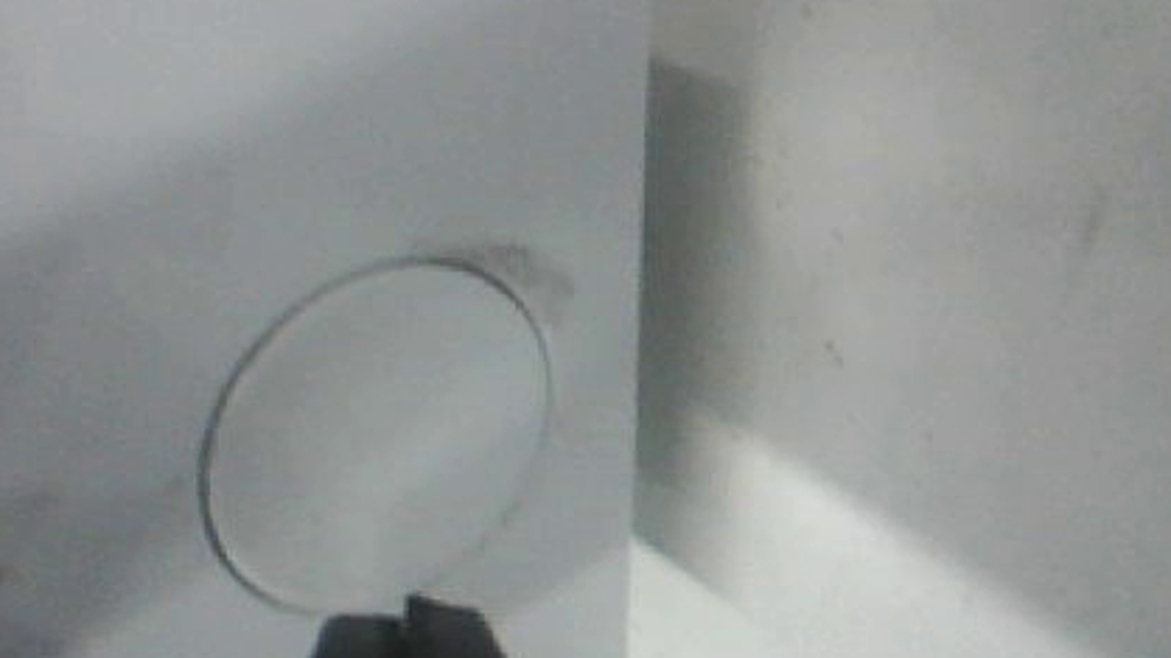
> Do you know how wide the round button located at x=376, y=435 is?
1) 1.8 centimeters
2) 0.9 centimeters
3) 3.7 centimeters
3) 3.7 centimeters
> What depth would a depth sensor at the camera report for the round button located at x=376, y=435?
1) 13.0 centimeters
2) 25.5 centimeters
1) 13.0 centimeters
